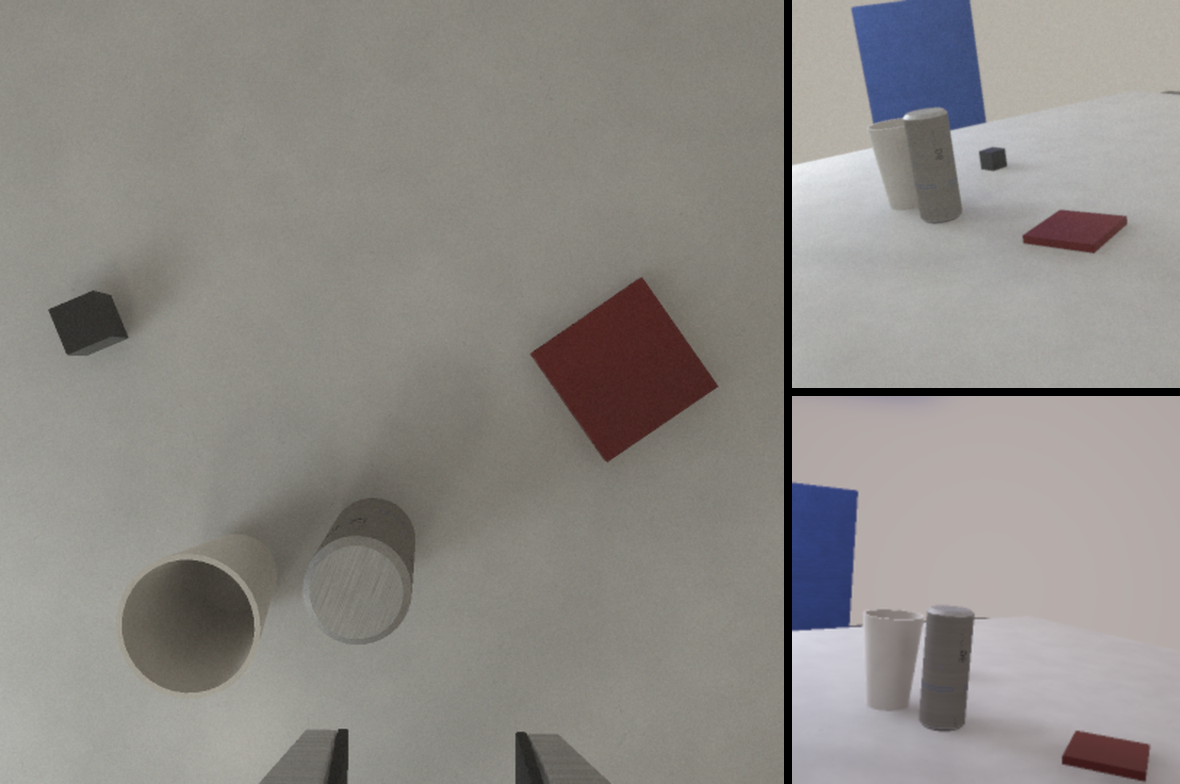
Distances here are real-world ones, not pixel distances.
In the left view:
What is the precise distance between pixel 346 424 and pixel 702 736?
0.975 ft

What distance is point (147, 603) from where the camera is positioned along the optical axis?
18.53 inches

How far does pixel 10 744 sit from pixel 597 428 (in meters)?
0.427

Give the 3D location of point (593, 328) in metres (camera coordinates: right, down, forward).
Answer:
(0.123, -0.039, 0.530)

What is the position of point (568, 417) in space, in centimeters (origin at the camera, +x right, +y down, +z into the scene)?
(11.0, 1.6, 54.1)

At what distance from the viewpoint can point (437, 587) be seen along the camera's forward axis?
1.794ft

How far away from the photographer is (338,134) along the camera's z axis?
54.3 cm

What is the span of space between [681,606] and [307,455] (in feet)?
0.831

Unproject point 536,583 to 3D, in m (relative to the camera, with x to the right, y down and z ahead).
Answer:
(0.091, 0.120, 0.544)

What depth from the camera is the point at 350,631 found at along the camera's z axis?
1.360ft

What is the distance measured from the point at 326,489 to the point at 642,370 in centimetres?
21.0

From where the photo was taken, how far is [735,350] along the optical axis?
1.758ft

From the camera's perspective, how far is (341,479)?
0.548 m

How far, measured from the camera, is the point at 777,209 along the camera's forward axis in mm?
533

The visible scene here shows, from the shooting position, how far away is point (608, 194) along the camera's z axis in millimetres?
537

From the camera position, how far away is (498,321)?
21.31 inches
